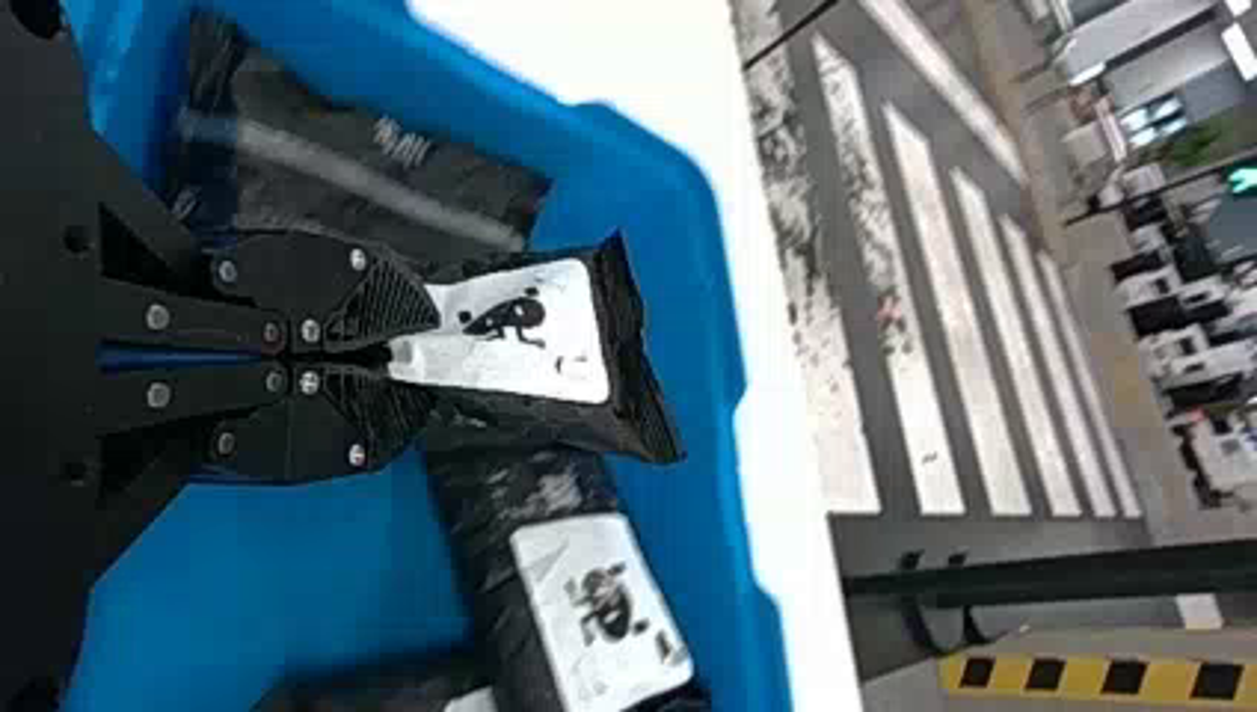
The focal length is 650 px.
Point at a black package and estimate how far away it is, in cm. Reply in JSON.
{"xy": [582, 645], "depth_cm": 21.0}
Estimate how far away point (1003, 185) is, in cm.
509.8
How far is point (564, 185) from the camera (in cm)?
30.1
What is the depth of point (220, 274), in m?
0.118
